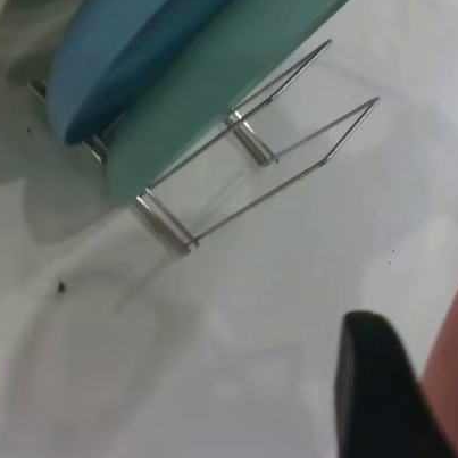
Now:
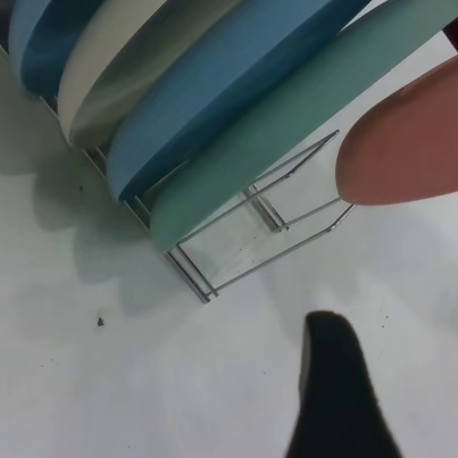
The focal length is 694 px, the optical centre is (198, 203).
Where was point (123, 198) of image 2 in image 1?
[70, 142]
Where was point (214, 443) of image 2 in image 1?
[204, 412]
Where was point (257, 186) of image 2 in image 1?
[239, 113]
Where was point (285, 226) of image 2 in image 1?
[275, 158]
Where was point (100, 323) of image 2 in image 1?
[61, 289]
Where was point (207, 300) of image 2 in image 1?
[187, 251]
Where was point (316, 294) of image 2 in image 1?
[316, 235]
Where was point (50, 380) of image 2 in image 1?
[4, 360]
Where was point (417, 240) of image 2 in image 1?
[426, 163]
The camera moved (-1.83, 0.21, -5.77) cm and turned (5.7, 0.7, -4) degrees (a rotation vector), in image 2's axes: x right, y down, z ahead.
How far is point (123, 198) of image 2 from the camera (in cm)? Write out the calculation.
In image 1: (70, 142)
Lens distortion: small
Corrected for the turn = (70, 142) rotated by (-5.7, -0.7, 4) degrees = (64, 202)
Disparity in x = 64 - 123 = -59 px
Pixels from centre = 64 - 198 = -134 px
Depth = (focal length × move right - pixels from centre × move ahead) / disparity = (694 × (-1.83) - (-134) × (-5.77)) / (-59) = (-1270.02 - 773.18) / (-59) = -2043.2 / (-59) = 34.6 cm
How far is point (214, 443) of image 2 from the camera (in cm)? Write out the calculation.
In image 1: (204, 412)
Lens distortion: small
Corrected for the turn = (204, 412) rotated by (-5.7, -0.7, 4) degrees = (178, 489)
Disparity in y = 489 - 443 = 46 px
Pixels from centre = 489 - 203 = 286 px
Depth = (focal length × move down - pixels from centre × move ahead) / disparity = (694 × 0.21 - 286 × (-5.77)) / 46 = (145.74 - (-1650.22)) / 46 = 1795.96 / 46 = 39.0 cm
